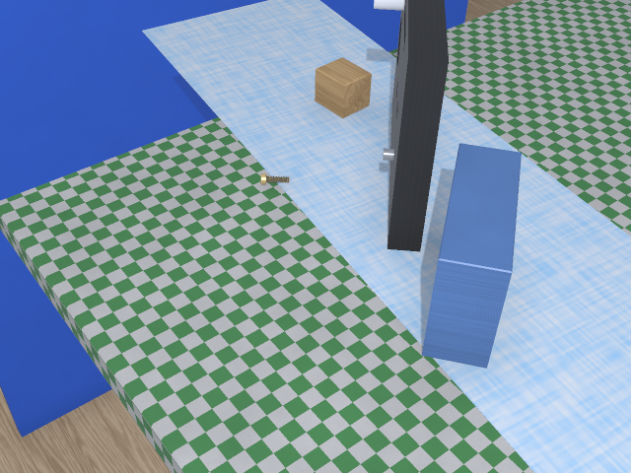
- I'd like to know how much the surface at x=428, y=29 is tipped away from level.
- 0°
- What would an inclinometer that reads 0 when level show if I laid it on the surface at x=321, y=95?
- 90°
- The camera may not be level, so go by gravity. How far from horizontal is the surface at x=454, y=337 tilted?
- 90°
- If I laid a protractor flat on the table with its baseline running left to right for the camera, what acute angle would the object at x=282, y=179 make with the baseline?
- 1°
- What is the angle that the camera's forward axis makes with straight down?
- 48°
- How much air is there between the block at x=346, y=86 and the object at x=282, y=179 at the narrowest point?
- 4 inches
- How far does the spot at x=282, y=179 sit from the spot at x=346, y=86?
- 5 inches
